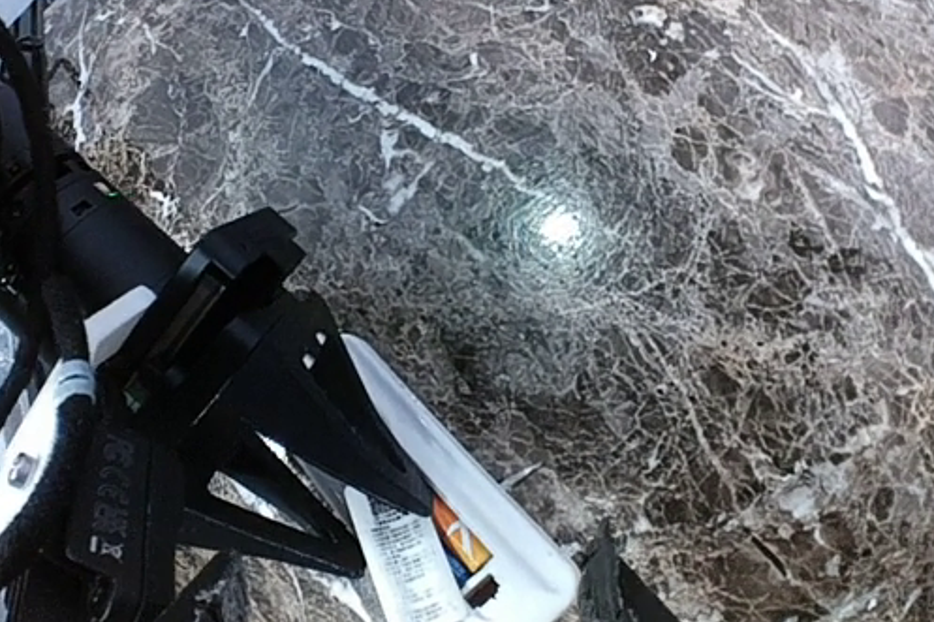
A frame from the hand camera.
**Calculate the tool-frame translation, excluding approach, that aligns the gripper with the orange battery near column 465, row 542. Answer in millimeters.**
Right: 17 millimeters and down: 75 millimeters.

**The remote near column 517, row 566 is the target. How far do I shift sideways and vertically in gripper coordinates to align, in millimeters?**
Right: 32 millimeters and down: 76 millimeters.

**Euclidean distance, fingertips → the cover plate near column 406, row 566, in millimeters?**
Approximately 102 millimeters.

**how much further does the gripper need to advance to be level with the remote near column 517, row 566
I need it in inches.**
Approximately 2.3 inches.

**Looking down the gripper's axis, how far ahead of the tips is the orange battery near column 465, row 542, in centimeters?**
Approximately 6.9 centimeters.

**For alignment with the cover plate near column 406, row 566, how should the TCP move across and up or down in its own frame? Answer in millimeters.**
Left: 2 millimeters and down: 80 millimeters.

